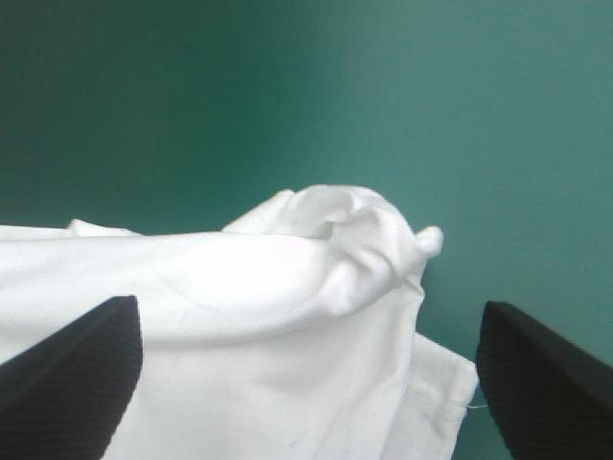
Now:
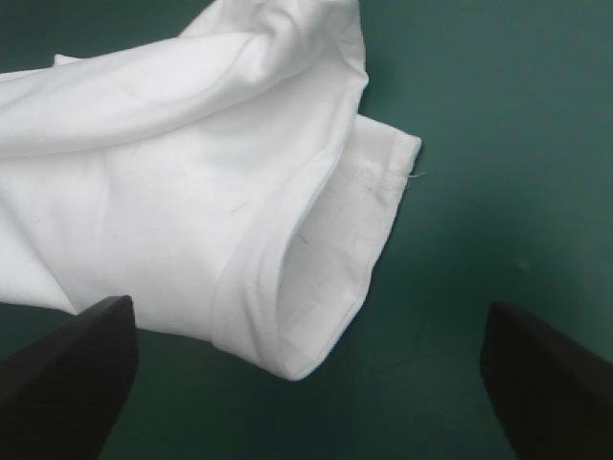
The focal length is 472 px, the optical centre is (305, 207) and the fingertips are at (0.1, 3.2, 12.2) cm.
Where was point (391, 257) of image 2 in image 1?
out of view
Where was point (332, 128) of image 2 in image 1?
[396, 351]
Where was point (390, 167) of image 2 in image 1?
[451, 396]
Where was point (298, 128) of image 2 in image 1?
[360, 348]
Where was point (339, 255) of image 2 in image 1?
out of view
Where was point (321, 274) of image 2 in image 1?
out of view
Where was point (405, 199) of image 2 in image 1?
[463, 429]
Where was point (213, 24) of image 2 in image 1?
[269, 223]
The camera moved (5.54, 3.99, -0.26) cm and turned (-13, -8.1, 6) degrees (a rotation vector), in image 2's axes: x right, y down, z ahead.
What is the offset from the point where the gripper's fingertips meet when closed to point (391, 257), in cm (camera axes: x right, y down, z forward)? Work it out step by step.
Same point in image 1: out of view, so can't triangulate
Depth by eye ~ 19.7 cm
Right of the camera = (x - centre x) * depth / focal length = (391 - 305) * 19.7 / 472 = 3.6 cm
Down from the camera = (y - centre y) * depth / focal length = (257 - 207) * 19.7 / 472 = 2.1 cm
Offset = (right, down, depth) - fingertips = (3.6, 2.1, 19.7) - (0.1, 3.2, 12.2) = (3.5, -1.1, 7.5) cm
Is that point where the fingertips would close? no
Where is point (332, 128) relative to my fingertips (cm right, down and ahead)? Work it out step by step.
Same point in image 1: (396, 351)
Lens distortion: small
Without the rotation = (396, 351) rotated by (13, 8.1, -6) degrees = (472, 229)
Parallax in x = 472 - 332 = 140 px
Pixels from centre = 472 - 305 = 167 px
Depth = (focal length * move right - pixels from centre * move ahead) / parallax = (472 * 5.54 - 167 * (-0.26)) / 140 = (2614.88 - (-43.42)) / 140 = 2658.3 / 140 = 19.0 cm
Right of the camera = (x - centre x) * depth / focal length = (332 - 305) * 19.0 / 472 = 1.1 cm
Down from the camera = (y - centre y) * depth / focal length = (128 - 207) * 19.0 / 472 = -3.2 cm
Offset = (right, down, depth) - fingertips = (1.1, -3.2, 19.0) - (0.1, 3.2, 12.2) = (1.0, -6.4, 6.8) cm
Is that point where the fingertips would close? no
